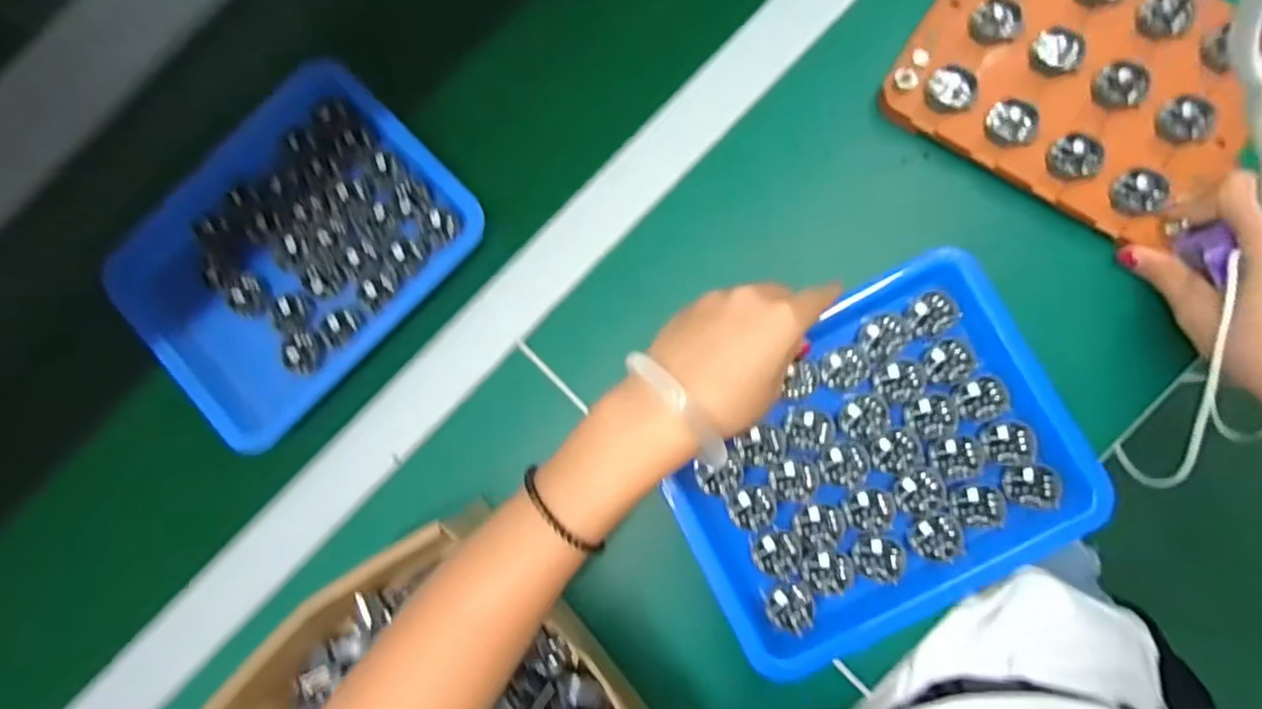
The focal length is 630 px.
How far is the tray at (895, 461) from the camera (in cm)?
36.0
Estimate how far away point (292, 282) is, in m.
0.405
